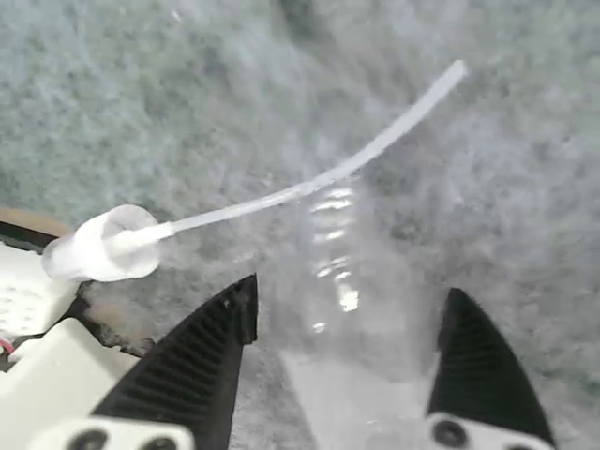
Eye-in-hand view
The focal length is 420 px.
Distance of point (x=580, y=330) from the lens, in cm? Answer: About 12.7 cm
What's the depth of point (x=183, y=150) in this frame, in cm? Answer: About 13.1 cm
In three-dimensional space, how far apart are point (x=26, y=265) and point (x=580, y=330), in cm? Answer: About 19.3 cm
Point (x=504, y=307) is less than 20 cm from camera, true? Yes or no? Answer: Yes
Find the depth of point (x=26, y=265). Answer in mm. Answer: About 162 mm
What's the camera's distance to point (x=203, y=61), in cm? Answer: About 11.5 cm
